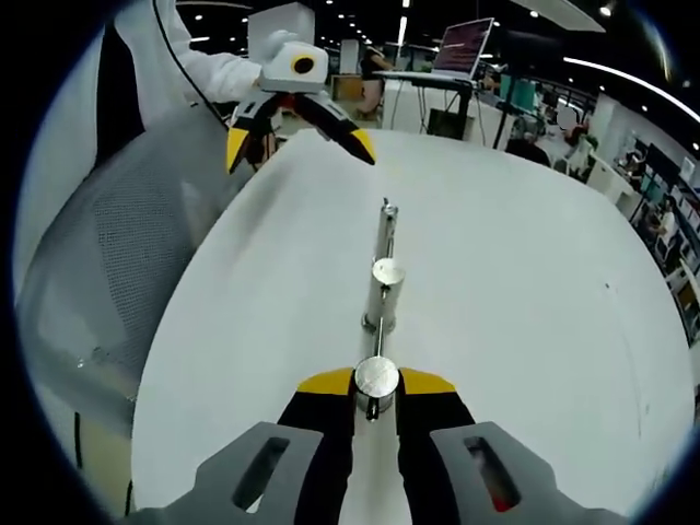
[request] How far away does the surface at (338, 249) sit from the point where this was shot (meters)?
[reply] 0.230 m or so.
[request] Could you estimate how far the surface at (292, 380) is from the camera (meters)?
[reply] Estimated at 0.144 m.
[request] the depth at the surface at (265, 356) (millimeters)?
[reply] The camera is 154 mm from the surface at (265, 356).
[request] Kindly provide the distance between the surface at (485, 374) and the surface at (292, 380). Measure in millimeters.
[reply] I get 146 mm.
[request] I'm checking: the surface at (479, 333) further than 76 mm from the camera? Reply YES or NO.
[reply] YES.
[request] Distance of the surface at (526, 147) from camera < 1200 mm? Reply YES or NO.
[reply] NO.
